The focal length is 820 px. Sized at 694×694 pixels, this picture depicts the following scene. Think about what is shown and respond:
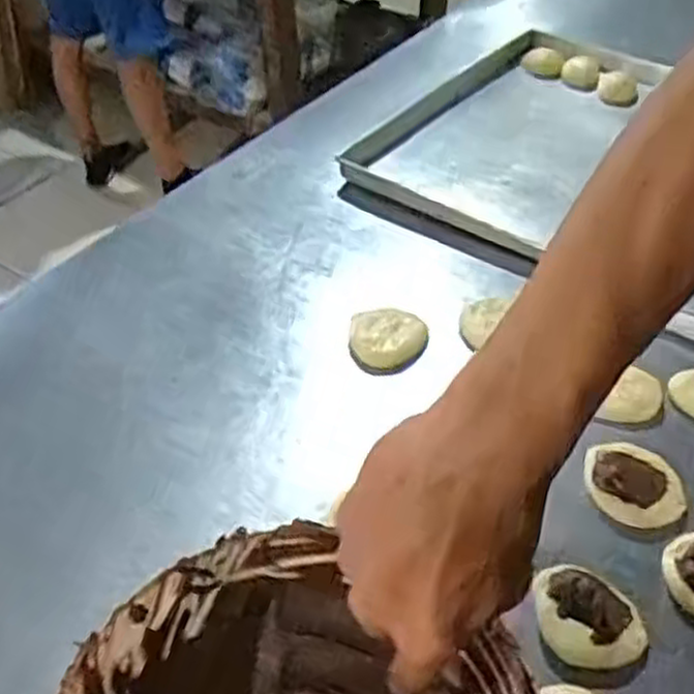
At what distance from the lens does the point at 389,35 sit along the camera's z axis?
2.508m

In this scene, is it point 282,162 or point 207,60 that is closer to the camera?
point 282,162

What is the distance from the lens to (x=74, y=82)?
238.9 centimetres

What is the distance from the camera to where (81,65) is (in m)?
2.392

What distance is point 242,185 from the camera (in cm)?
100.4

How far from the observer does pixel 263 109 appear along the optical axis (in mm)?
2380

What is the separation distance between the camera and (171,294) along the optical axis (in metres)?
0.869

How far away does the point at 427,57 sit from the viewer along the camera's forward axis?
3.987ft

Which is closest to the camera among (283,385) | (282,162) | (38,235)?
(283,385)

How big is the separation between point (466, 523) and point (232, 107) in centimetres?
221.3

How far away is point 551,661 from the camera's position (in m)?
0.553

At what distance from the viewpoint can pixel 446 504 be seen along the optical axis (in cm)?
32.9

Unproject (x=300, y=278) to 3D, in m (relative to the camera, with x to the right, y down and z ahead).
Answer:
(-0.049, -0.072, 0.862)

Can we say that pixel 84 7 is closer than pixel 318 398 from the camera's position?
No

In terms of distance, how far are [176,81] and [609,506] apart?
218.6 cm

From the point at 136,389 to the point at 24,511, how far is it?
0.145 meters

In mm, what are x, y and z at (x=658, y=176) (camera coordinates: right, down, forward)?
(116, -64, 299)

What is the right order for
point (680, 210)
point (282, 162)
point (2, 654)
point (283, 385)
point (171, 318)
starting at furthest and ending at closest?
point (282, 162) > point (171, 318) > point (283, 385) > point (2, 654) > point (680, 210)

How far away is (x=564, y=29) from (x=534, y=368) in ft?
4.370

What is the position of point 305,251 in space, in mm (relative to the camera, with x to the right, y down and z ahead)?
(-45, -104, 890)

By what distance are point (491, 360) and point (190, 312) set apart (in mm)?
555

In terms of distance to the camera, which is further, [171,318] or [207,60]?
[207,60]

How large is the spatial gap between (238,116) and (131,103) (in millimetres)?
329
